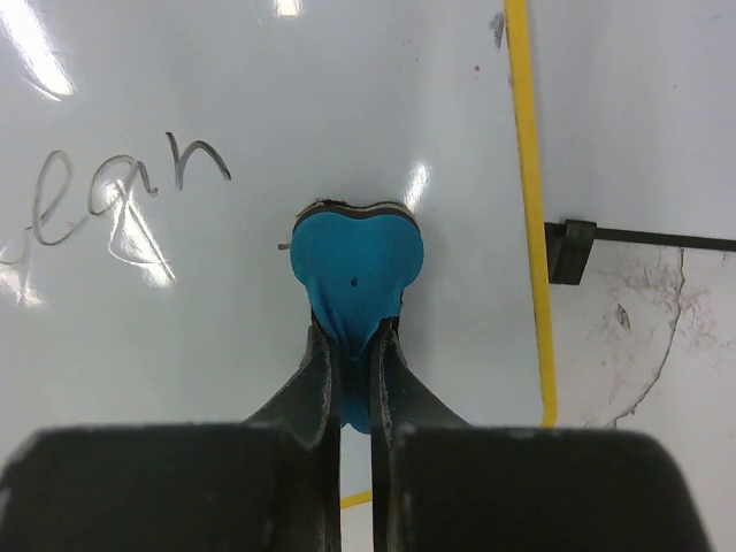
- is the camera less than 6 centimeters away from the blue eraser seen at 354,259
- No
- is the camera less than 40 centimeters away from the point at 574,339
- Yes
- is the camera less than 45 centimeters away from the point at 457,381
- Yes
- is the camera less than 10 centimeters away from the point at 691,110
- No
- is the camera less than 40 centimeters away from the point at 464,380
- Yes
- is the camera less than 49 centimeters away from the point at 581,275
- Yes
